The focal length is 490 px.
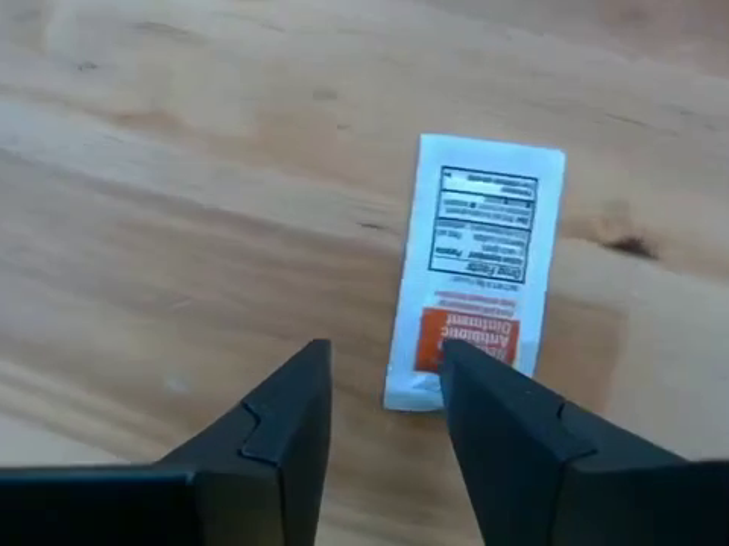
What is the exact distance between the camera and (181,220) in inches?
5.06

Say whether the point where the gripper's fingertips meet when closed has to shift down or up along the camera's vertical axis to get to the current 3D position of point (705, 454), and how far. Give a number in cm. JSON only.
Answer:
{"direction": "down", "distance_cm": 2.5}

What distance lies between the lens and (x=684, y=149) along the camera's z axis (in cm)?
12.3

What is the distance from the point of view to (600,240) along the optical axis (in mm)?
123

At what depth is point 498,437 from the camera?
7.6 cm

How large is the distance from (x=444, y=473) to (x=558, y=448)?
0.067m

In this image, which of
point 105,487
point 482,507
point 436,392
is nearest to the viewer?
point 105,487

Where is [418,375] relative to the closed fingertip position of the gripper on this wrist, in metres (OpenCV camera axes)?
(0.007, 0.006, 0.013)

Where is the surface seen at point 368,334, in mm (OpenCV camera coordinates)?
(1, 15, 124)

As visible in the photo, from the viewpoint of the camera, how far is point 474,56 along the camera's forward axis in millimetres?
126

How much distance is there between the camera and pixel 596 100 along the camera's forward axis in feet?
0.408

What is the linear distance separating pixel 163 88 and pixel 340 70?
1.85 inches

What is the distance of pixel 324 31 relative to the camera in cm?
12.9

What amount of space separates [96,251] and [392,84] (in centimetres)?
8.9

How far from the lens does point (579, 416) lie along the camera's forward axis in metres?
0.071

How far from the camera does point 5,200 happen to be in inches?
5.10

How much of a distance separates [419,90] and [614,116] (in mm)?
48

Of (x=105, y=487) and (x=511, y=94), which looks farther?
(x=511, y=94)

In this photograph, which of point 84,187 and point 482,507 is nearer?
point 482,507

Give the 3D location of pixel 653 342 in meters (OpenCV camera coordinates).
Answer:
(0.071, 0.017, 0.123)

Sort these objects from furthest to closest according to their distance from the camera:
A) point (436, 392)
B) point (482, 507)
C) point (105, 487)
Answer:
point (436, 392)
point (482, 507)
point (105, 487)

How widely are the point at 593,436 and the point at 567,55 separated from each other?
3.90 inches

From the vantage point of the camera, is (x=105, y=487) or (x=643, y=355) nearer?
(x=105, y=487)

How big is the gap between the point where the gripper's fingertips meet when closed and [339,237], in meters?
0.035

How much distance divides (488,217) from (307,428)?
0.073 metres

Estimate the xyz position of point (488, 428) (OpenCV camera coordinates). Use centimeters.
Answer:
(2.0, 2.5, 8.0)

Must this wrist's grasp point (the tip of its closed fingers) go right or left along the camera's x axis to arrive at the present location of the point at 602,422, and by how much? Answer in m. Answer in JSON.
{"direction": "right", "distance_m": 0.026}
